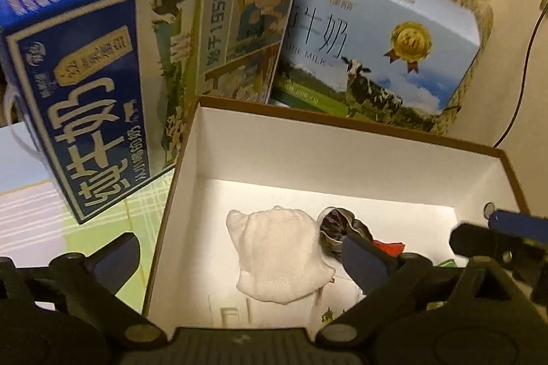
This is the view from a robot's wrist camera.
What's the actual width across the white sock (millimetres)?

~70 mm

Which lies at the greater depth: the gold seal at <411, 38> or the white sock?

The gold seal

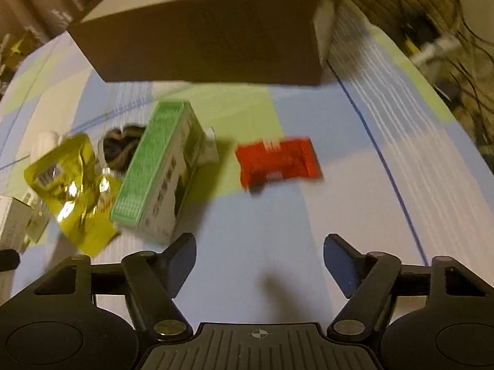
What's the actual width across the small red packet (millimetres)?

~32 mm

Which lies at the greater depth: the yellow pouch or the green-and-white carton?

The yellow pouch

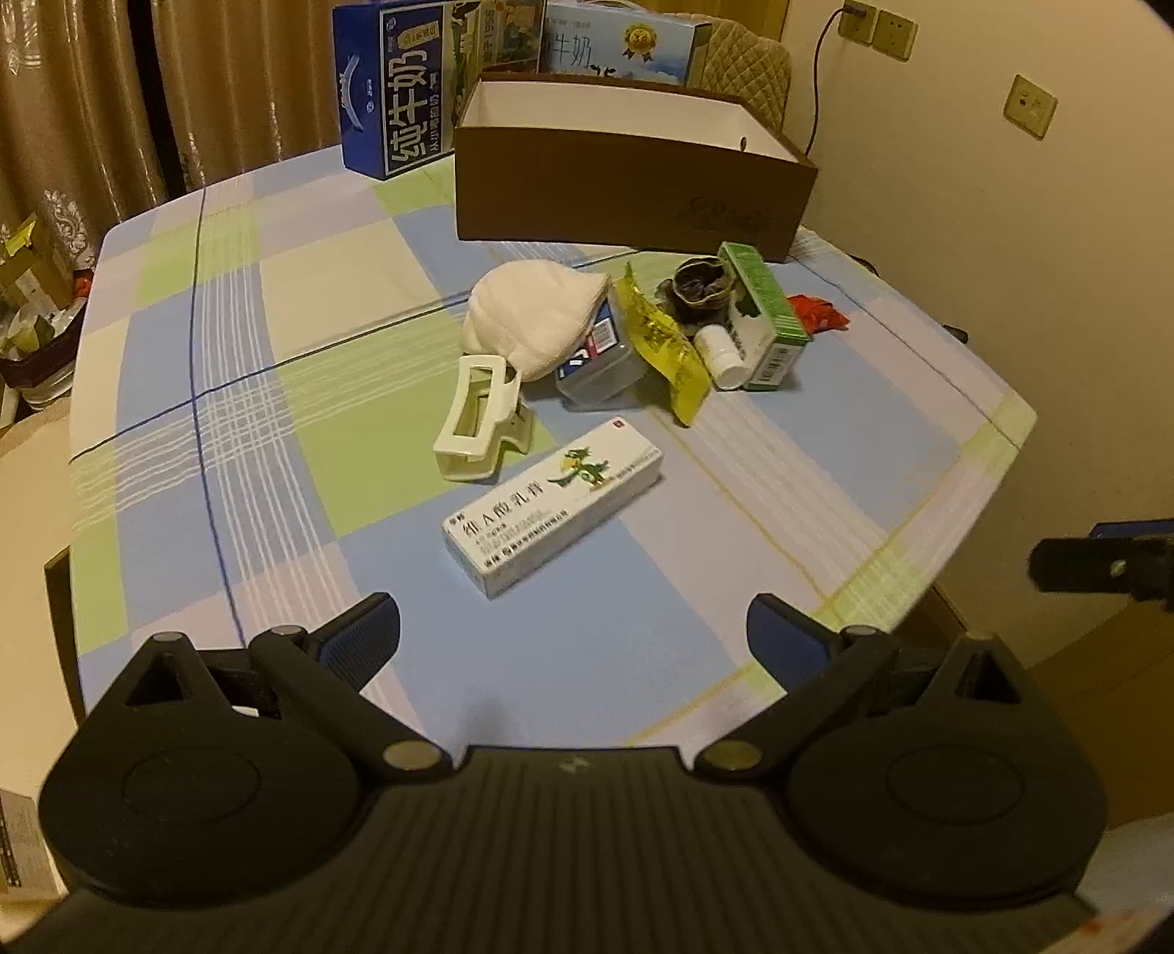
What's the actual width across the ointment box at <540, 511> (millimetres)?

~46 mm

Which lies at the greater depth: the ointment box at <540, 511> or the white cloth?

The white cloth

